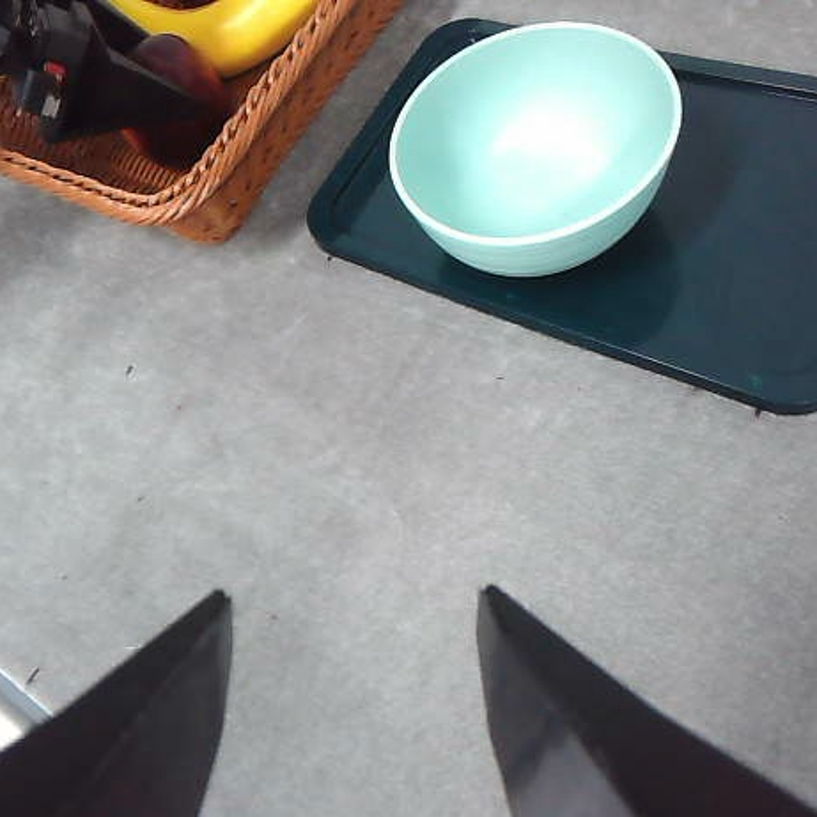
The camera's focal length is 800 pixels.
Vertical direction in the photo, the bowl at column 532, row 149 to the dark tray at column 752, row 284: down.
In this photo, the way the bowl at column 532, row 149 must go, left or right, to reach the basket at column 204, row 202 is left.
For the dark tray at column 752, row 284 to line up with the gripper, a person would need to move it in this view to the left.
